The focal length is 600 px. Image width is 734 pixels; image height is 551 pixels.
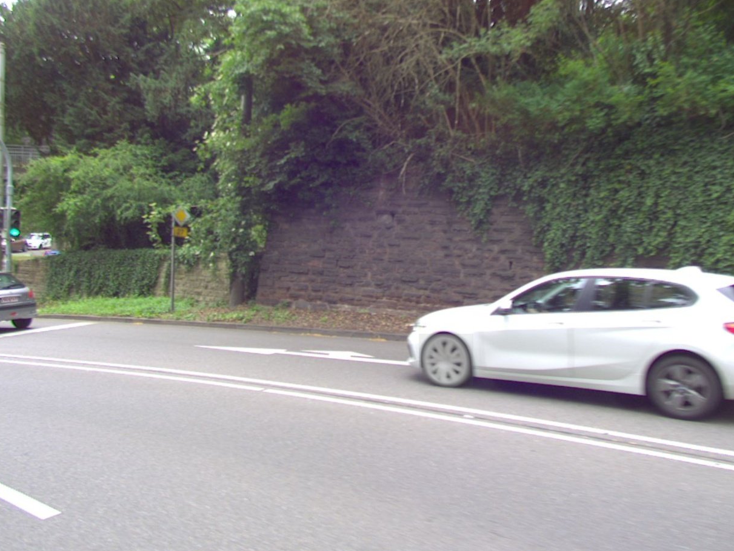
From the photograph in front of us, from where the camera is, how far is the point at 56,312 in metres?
14.2

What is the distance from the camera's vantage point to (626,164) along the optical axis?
34.9 ft

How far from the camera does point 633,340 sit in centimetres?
606

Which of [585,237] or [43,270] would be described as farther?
[43,270]

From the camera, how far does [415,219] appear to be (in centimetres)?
1357

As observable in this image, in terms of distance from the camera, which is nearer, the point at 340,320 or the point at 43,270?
the point at 340,320

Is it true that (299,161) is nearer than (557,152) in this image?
No

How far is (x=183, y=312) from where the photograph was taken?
15.8 metres

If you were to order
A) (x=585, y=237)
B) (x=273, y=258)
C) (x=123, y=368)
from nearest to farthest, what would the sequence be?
(x=123, y=368), (x=585, y=237), (x=273, y=258)

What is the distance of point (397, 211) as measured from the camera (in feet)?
45.4

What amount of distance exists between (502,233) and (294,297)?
5.57 metres

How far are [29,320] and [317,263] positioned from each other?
658cm

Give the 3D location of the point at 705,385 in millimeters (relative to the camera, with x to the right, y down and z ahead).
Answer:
(3201, 1016, 5691)

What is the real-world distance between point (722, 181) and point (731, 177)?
138 millimetres

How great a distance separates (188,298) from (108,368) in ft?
29.2

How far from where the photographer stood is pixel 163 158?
22.3 meters

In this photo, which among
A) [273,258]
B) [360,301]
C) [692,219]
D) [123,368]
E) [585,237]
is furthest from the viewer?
[273,258]

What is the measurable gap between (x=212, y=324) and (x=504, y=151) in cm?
760

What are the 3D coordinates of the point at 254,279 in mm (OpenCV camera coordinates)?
(-3082, 102, 16674)

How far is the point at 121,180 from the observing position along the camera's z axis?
19.8m

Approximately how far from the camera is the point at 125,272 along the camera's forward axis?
1928 cm

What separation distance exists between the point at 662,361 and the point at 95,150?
22.1m

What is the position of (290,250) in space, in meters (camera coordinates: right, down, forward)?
(-1.93, -0.60, 15.23)
